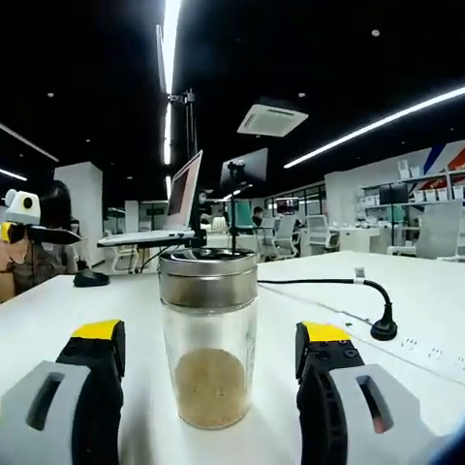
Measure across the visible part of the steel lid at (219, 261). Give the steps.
True size ~ 4.8 cm
Endpoints: (160, 263), (257, 260)
Apparent size = sqrt((257 - 160)**2 + (263 - 260)**2) = 97 px
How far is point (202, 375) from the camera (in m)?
0.088
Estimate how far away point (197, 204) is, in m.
0.604
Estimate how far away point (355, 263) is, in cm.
54.2
